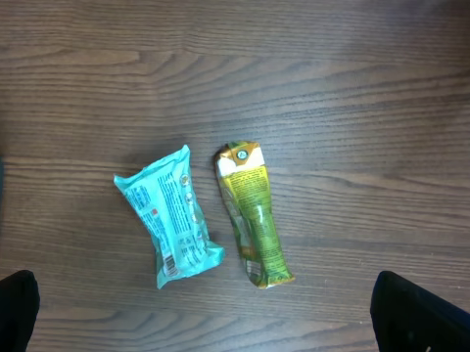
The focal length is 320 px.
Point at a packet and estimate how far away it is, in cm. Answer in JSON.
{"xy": [157, 191], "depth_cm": 31.6}
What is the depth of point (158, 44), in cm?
34.6
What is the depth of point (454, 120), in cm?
34.1
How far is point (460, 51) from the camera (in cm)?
34.1
